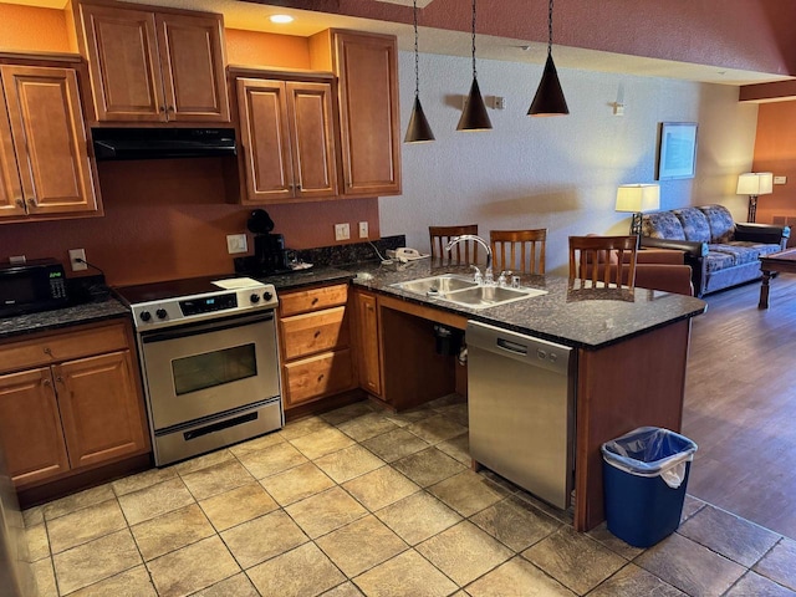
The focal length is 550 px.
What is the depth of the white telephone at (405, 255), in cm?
395.5
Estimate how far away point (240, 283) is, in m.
3.143
